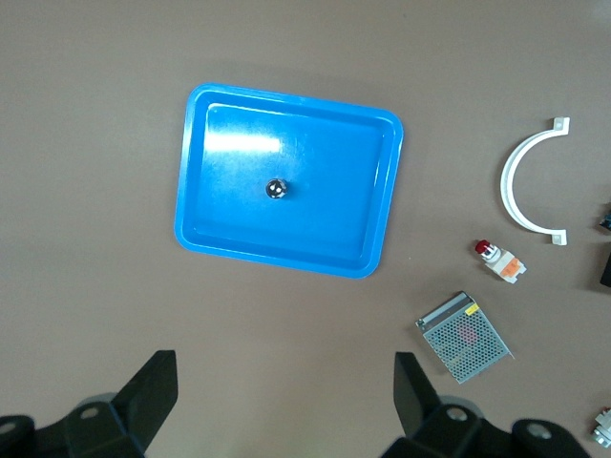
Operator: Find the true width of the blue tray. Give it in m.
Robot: 0.337 m
